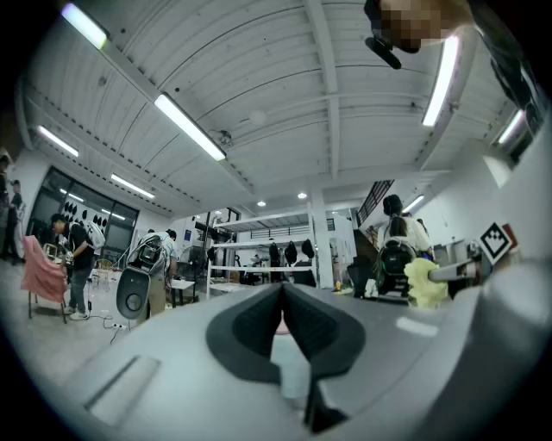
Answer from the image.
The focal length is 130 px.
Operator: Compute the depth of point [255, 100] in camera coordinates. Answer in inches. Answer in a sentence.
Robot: Looking through the camera, point [255, 100] is about 49.4 in away.
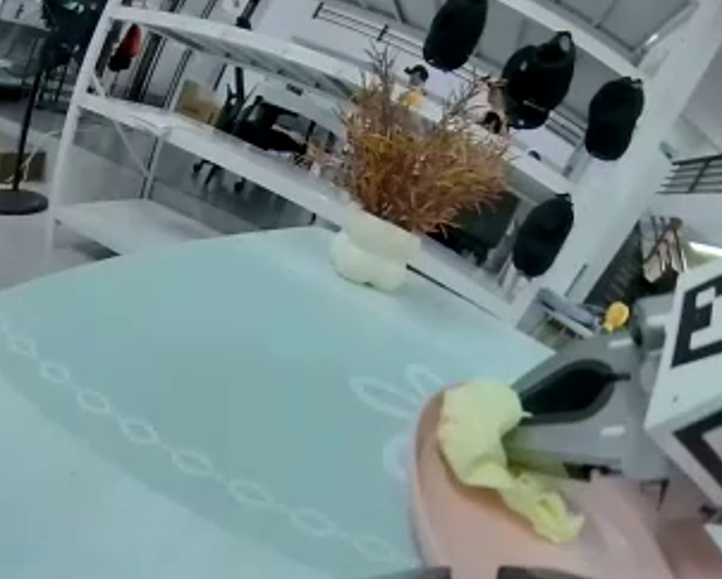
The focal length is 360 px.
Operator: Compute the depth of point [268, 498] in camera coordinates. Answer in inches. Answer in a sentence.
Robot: Looking through the camera, point [268, 498] is about 5.3 in away.
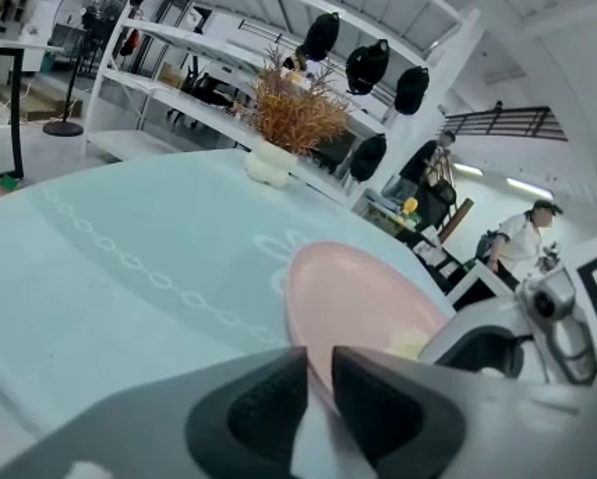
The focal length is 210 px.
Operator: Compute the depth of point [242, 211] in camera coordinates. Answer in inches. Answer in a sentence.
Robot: Looking through the camera, point [242, 211] is about 11.1 in away.
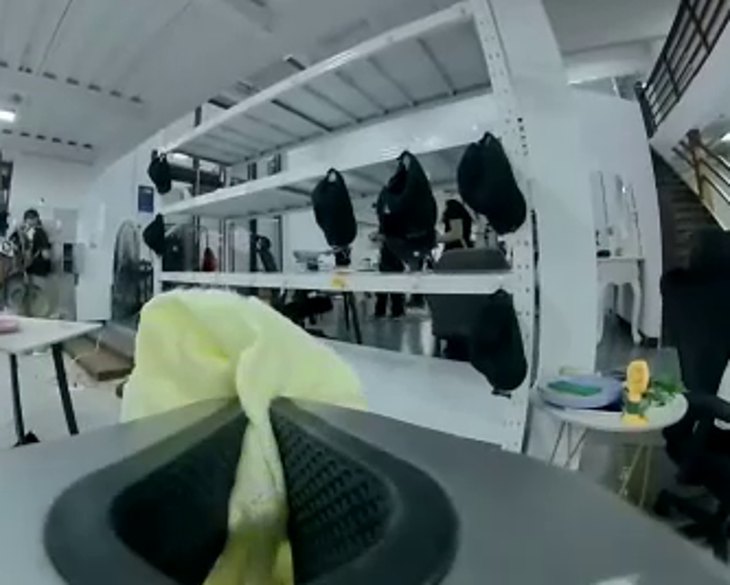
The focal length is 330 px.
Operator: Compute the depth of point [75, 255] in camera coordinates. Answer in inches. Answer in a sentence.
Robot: Looking through the camera, point [75, 255] is about 122.8 in away.
